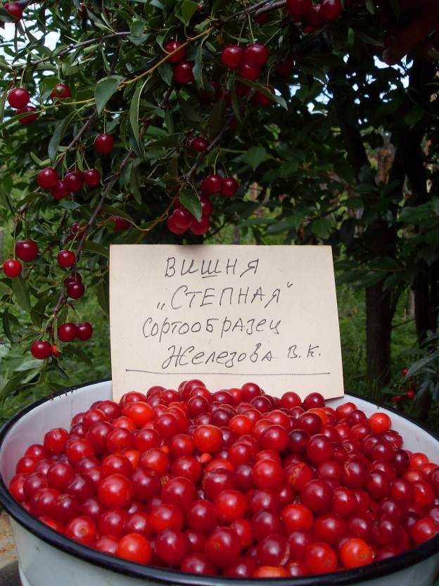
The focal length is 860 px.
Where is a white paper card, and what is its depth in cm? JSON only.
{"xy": [224, 318], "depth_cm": 58.6}
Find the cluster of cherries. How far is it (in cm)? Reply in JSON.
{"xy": [207, 206], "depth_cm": 55.1}
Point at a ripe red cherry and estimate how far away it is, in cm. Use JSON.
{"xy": [223, 546], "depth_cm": 40.8}
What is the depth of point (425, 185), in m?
0.782
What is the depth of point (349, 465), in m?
0.470
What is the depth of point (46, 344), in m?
0.537
